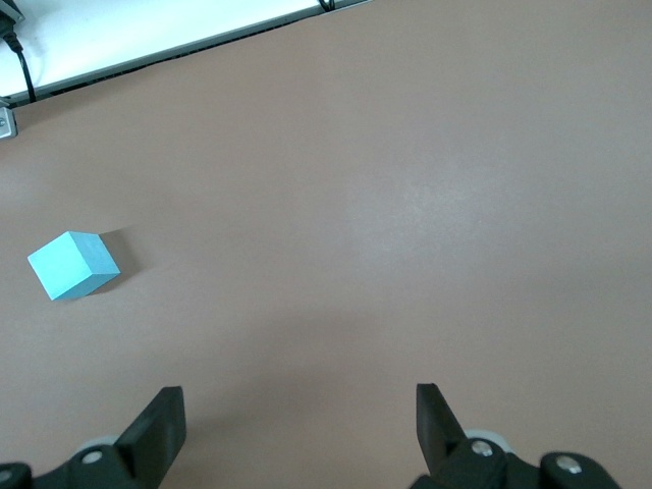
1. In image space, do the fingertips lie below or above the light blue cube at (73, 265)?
The fingertips appear below the light blue cube at (73, 265) in the picture.
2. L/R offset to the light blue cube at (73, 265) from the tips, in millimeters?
About 278mm left, I think.
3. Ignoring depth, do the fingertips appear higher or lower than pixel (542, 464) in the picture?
In the picture, the fingertips appear higher than pixel (542, 464).
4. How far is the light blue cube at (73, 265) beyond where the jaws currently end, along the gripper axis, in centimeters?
I'd say 28.9cm.
